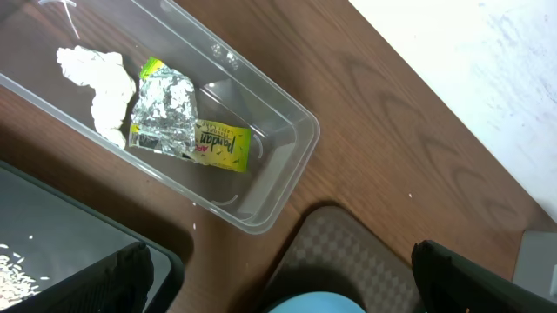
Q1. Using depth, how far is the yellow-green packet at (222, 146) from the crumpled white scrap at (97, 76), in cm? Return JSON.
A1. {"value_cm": 13.9}

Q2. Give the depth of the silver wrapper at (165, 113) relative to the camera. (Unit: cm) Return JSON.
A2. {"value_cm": 29.1}

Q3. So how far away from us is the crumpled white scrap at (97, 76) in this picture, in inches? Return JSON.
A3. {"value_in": 10.5}

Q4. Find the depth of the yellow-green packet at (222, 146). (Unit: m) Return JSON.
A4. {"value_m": 0.330}

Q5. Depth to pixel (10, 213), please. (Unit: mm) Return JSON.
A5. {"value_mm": 250}

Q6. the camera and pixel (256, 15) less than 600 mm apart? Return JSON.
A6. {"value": true}

